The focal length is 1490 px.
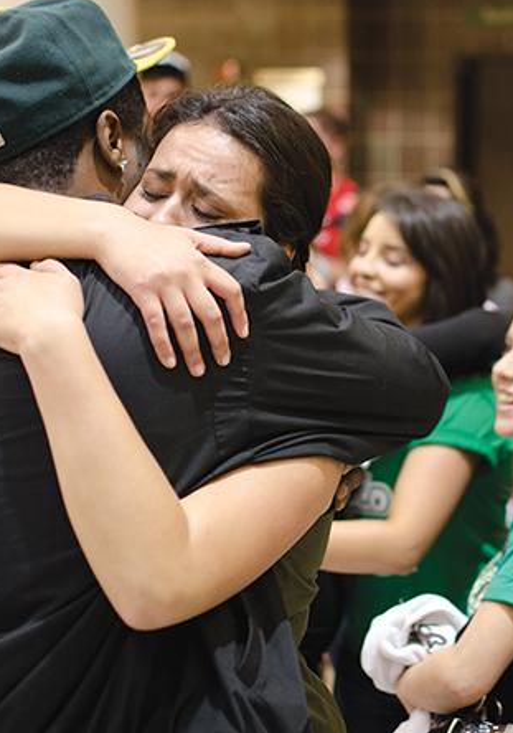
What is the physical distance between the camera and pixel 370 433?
141 cm

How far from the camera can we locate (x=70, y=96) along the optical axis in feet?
4.64

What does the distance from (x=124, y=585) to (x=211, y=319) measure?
239 mm

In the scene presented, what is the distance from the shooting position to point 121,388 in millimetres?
1270

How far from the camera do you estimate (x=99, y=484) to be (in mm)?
1210

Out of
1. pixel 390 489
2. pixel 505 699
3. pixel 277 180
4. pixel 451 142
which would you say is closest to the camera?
pixel 277 180

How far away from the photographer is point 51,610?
129 centimetres

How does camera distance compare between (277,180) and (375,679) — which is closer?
(277,180)

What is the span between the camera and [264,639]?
1.34 meters

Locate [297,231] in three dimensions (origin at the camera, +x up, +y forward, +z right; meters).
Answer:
(0.15, 1.64, 0.05)

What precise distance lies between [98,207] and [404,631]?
4.14 feet

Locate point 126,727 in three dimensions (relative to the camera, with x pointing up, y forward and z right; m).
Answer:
(-0.31, 1.28, -0.11)

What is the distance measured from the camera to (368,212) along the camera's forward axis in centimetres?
363

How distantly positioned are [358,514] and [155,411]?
72.0 inches

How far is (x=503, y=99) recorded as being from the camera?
39.3 feet

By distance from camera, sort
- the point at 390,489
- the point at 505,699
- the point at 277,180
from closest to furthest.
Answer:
1. the point at 277,180
2. the point at 505,699
3. the point at 390,489

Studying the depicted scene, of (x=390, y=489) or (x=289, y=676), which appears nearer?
(x=289, y=676)

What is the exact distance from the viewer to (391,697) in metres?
2.82

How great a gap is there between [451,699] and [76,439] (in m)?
1.14

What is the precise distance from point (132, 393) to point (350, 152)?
1080 cm

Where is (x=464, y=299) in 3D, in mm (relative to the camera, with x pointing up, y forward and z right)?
(152, 3386, 472)

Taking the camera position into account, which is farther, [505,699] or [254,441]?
[505,699]

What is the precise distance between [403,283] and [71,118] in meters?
2.05
